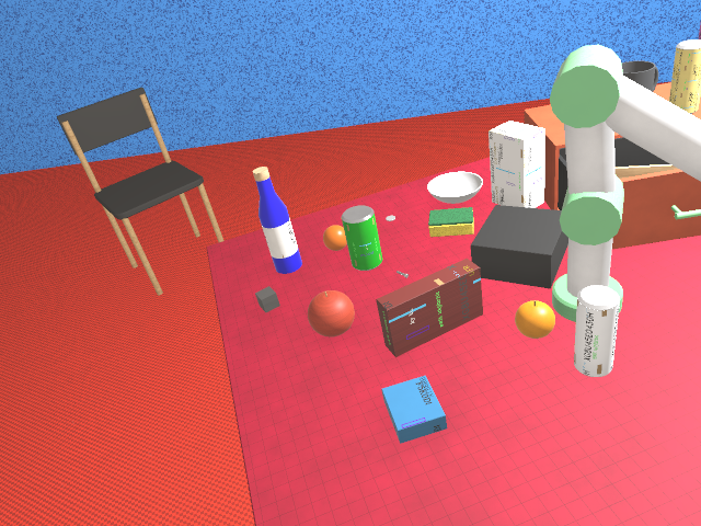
[INFO] less depth (the can at (687, 76) vs the bowl at (455, 186)): the can
[INFO] est. distance the bowl at (455, 186) to the sponge at (451, 221): 214mm
[INFO] farther object (the sponge at (451, 221) | the spot at pixel (369, 199)): the spot at pixel (369, 199)
[INFO] depth of the spot at pixel (343, 311): 939mm
[INFO] the box at (520, 246) observed depth: 976mm
